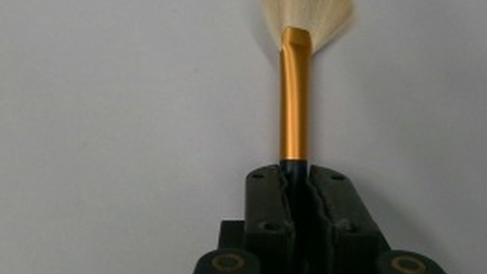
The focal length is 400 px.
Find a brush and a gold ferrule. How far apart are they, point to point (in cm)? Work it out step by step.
Brush: pixel (306, 0), depth: about 9.5 cm
Gold ferrule: pixel (295, 37), depth: about 9.5 cm
Difference in the image plane: about 0.9 cm
Depth difference = 9.5 - 9.5 = 0.0 cm
Distance = sqrt(difference in the image plane^2 + depth difference^2) = sqrt(0.9^2 + 0.0^2) = 0.9 cm
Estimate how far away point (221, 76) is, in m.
0.114
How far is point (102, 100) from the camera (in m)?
0.118
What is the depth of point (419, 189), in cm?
10.5
